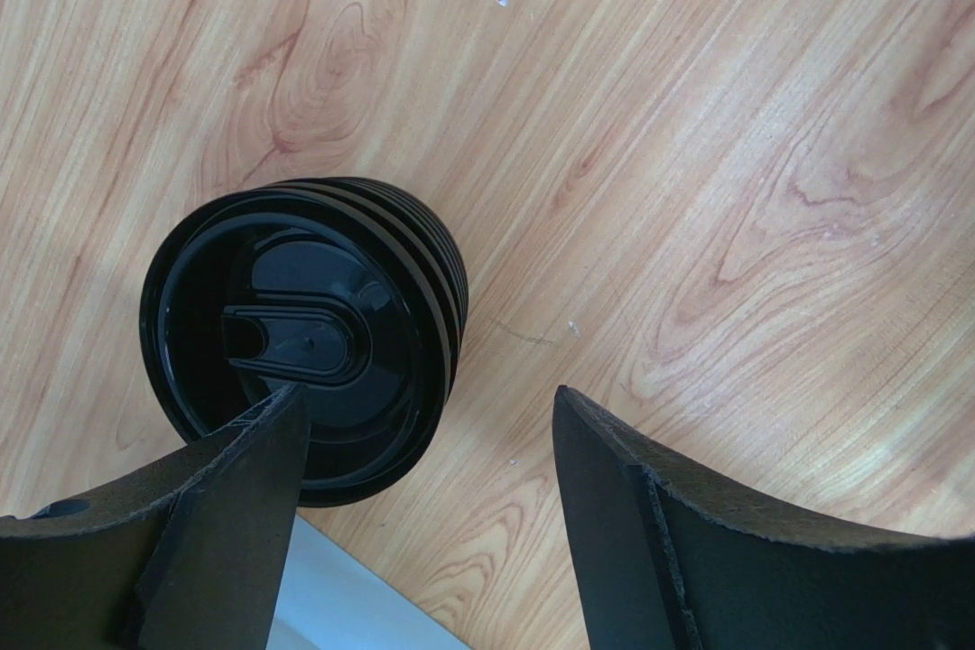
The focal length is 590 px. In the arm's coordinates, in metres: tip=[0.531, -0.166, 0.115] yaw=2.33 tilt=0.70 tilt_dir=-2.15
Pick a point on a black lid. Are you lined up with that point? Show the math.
Black lid: pixel (306, 292)
Going straight down, the gripper lands at: (440, 390)
Gap right in the image ≈ -0.039 m
Gap up in the image ≈ 0.026 m
Image right, in the arm's axes = (cos(yaw), sin(yaw)) = (cos(2.33), sin(2.33)) = (-0.688, 0.725)
Image up, in the arm's axes = (-sin(yaw), cos(yaw)) = (-0.725, -0.688)
Move = gap right × image right + gap up × image up = -0.039 × (-0.688, 0.725) + 0.026 × (-0.725, -0.688) = (0.008, -0.046) m
Target = tip + move = (0.531, -0.166) + (0.008, -0.046) = (0.539, -0.212) m
Distance to move = √(0.008² + (-0.046)²) = 0.047 m
Lined up (within 0.02 m)? 0.047 ≥ 0.02, so no
